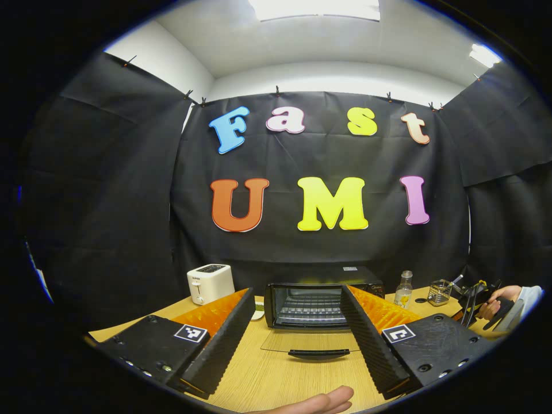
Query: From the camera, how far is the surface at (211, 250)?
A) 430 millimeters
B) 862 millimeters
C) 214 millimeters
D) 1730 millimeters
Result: B)
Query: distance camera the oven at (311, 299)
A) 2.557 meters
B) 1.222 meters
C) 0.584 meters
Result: C)
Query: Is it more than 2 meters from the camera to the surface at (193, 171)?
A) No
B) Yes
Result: A)
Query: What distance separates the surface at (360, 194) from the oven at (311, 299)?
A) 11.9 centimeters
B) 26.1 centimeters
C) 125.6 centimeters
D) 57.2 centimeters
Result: D)
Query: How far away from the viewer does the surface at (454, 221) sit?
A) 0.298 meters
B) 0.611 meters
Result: B)
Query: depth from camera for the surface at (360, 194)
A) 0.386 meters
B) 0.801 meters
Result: B)
